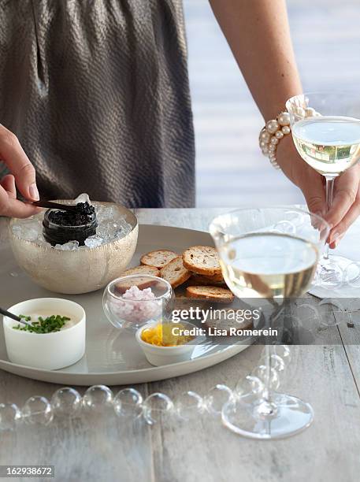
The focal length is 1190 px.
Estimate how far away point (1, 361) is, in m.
1.097
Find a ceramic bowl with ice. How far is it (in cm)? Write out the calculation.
Location: (73, 256)
Edge pixels: (16, 259), (136, 240)
Size in the image = √((136 − 16)² + (259 − 240)²) = 121 px
Physical size ≈ 12.7 cm
Depth = focal length × physical size / size in the image = 1190 × 12.7 / 121 = 124.9 cm
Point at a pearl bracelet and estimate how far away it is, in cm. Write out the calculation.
Location: (274, 136)
Edge pixels: (268, 157), (282, 112)
Size in the image = √((282 − 268)² + (157 − 112)²) = 47 px
Physical size ≈ 5.4 cm
Depth = focal length × physical size / size in the image = 1190 × 5.4 / 47 = 136.7 cm
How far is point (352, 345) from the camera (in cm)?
115.8
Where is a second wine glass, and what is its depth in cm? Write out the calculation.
Location: (274, 278)
Edge pixels: (266, 437), (269, 209)
Size in the image = √((269 − 266)² + (437 − 209)²) = 228 px
Physical size ≈ 19.4 cm
Depth = focal length × physical size / size in the image = 1190 × 19.4 / 228 = 101.3 cm
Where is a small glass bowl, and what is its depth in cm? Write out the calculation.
Location: (135, 306)
Edge pixels: (102, 306), (174, 296)
Size in the image = √((174 − 102)² + (306 − 296)²) = 73 px
Physical size ≈ 7.1 cm
Depth = focal length × physical size / size in the image = 1190 × 7.1 / 73 = 115.7 cm
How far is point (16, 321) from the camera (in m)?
1.136
